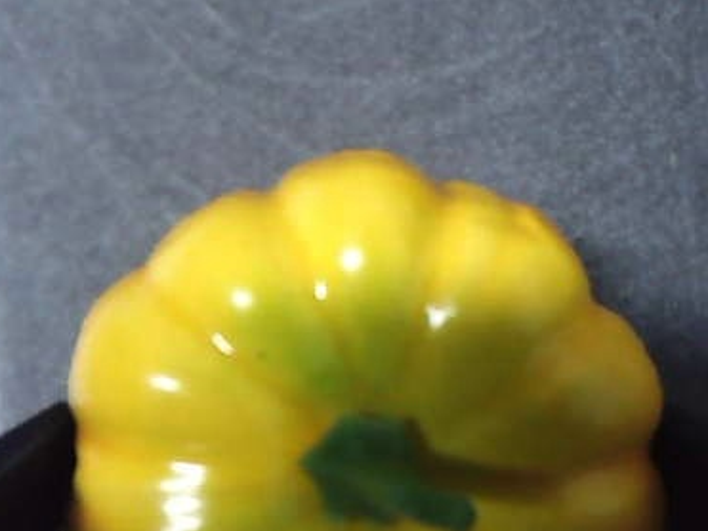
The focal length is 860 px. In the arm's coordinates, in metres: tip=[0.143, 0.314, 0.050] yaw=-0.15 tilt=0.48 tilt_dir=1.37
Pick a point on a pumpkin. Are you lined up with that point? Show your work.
Pumpkin: pixel (363, 419)
Spot straight below the gripper: (365, 429)
Offset right in the image ~ -0.002 m
Offset up in the image ~ 0.005 m
Image right, in the arm's axes = (cos(yaw), sin(yaw)) = (cos(-0.15), sin(-0.15)) = (0.989, -0.149)
Image up, in the arm's axes = (-sin(yaw), cos(yaw)) = (0.149, 0.989)
Move = offset right * image right + offset up * image up = -0.002 * (0.989, -0.149) + 0.005 * (0.149, 0.989) = (-0.001, 0.005) m
Goal = tip + move = (0.143, 0.314) + (-0.001, 0.005) = (0.142, 0.319) m
Distance to move = sqrt((-0.001)**2 + 0.005**2) = 0.005 m
Lined up (within 0.02 m)? 0.005 < 0.02, so yes
